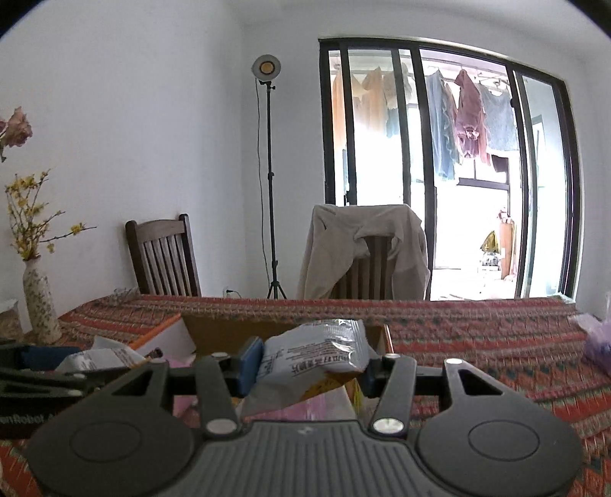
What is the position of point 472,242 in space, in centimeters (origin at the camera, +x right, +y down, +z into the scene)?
(219.2, -44.2, 326.6)

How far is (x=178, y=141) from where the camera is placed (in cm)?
112.8

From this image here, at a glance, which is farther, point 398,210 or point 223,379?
point 398,210

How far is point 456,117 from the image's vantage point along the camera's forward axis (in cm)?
213.7

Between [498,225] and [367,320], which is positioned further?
[498,225]

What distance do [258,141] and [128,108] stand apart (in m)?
1.172

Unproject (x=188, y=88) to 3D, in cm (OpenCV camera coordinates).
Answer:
(-59.6, -94.2, 111.1)

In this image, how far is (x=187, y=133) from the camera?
1.186 metres

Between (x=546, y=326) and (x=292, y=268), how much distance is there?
5.504 ft

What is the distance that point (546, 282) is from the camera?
1931 mm

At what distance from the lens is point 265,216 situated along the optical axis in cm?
194.2

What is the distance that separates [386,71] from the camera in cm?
182.3

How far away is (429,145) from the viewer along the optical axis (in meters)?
1.772

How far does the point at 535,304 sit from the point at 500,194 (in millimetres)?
3483

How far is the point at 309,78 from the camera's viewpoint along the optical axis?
1.726 m

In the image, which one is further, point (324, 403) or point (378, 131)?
point (378, 131)

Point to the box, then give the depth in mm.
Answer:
[388,337], 340 mm

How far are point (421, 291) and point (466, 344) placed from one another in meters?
0.722

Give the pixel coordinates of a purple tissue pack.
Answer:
(600, 344)
